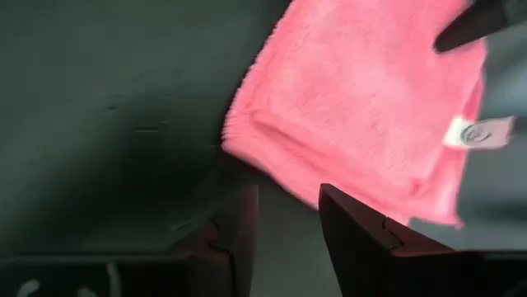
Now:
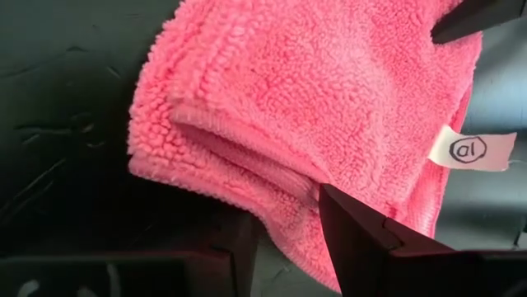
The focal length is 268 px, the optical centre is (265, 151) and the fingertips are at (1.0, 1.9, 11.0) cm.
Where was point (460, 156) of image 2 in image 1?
[471, 138]
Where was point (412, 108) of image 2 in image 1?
[425, 105]
